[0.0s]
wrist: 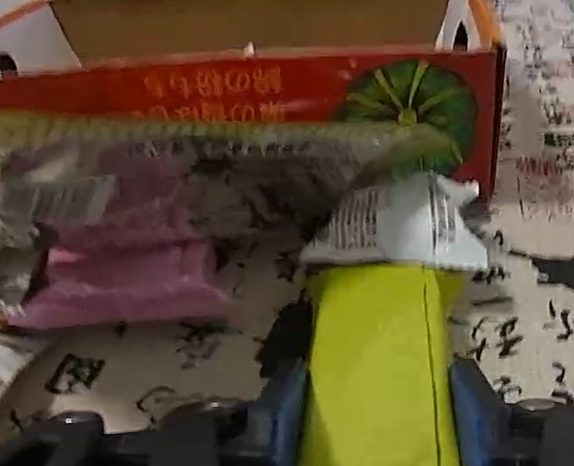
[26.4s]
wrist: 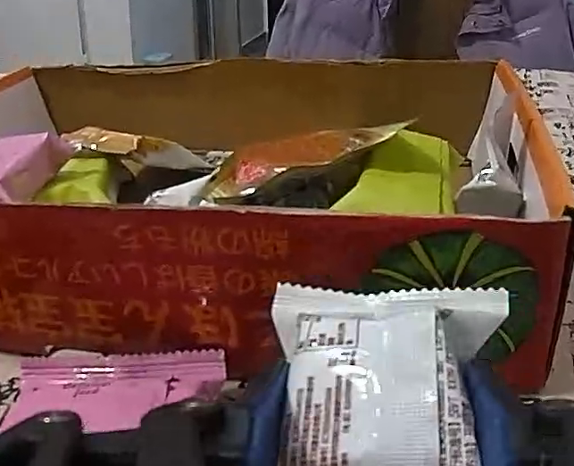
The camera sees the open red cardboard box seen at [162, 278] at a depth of 0.220 m.
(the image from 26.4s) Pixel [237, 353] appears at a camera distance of 0.231 m.
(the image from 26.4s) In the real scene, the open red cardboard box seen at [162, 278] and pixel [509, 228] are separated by 0.112 m, point to point.
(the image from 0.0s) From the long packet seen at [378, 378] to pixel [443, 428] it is 0.021 m.
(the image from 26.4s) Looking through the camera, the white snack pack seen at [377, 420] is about 0.120 m away.
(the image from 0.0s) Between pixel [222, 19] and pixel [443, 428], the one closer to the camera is pixel [443, 428].
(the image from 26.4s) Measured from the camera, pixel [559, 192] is 0.201 m away.
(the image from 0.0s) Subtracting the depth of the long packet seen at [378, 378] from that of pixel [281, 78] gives 0.126 m.
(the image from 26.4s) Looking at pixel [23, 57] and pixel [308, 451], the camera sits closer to pixel [308, 451].
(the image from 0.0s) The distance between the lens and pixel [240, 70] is 0.260 m.
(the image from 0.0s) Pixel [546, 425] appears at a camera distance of 0.087 m.
